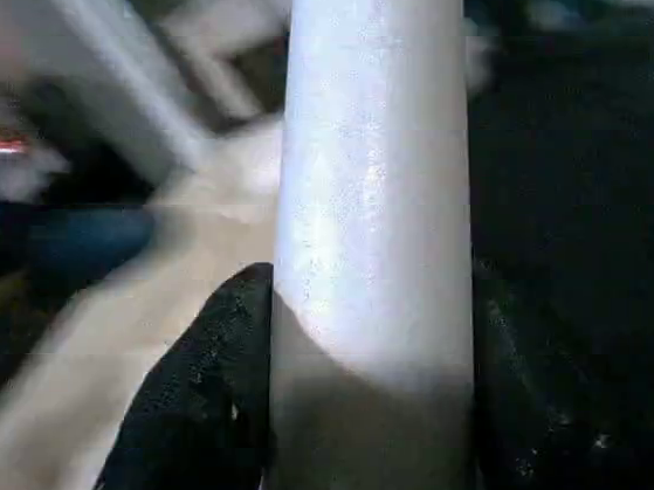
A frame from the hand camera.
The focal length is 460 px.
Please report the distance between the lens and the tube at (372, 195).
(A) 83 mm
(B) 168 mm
(A) 83 mm
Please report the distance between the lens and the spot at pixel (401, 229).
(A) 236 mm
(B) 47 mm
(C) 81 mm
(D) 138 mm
(C) 81 mm
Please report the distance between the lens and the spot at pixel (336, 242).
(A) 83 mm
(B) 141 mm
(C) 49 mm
(A) 83 mm
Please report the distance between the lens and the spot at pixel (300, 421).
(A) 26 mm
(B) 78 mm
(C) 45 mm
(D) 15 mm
(B) 78 mm
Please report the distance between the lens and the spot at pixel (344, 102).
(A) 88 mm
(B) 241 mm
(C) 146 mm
(A) 88 mm
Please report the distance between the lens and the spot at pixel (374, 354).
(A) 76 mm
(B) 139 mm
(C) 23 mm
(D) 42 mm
(A) 76 mm
